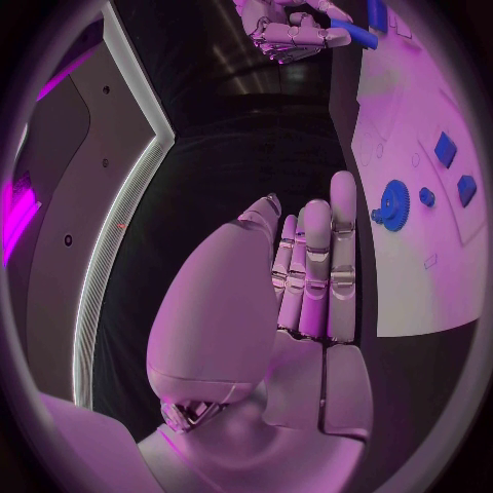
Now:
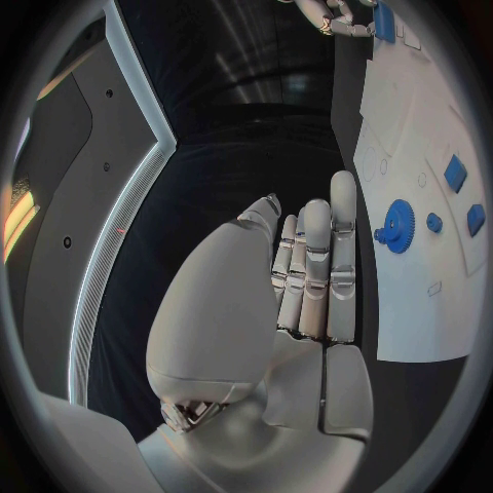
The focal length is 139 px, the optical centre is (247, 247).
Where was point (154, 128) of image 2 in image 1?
[152, 123]
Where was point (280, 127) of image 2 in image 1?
[279, 117]
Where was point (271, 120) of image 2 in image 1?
[270, 110]
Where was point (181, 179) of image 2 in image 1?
[180, 171]
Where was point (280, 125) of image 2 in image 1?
[279, 115]
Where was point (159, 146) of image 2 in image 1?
[157, 140]
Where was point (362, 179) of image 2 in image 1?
[359, 164]
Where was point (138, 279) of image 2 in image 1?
[139, 273]
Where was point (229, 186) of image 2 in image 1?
[228, 176]
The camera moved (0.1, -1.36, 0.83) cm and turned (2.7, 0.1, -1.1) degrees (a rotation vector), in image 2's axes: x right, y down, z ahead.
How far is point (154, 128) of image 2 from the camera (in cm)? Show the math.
In image 1: (152, 123)
Lens distortion: too large to triangulate
Depth ≈ 128.3 cm
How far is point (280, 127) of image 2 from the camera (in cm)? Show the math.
In image 1: (279, 117)
Lens distortion: too large to triangulate
Depth ≈ 111.7 cm
